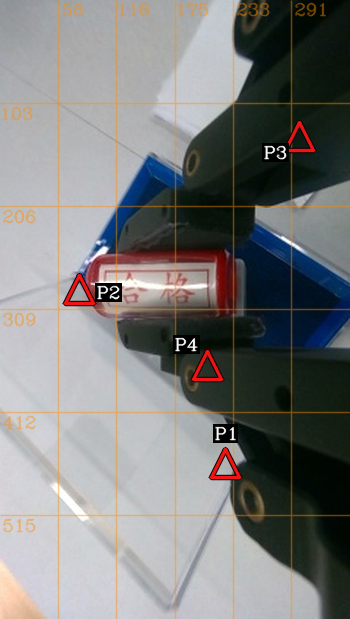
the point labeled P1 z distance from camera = 180 millimetres
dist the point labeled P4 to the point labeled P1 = 131 millimetres
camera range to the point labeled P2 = 207 millimetres
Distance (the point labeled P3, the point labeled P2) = 175 millimetres
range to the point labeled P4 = 74 millimetres
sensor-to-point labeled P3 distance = 54 millimetres
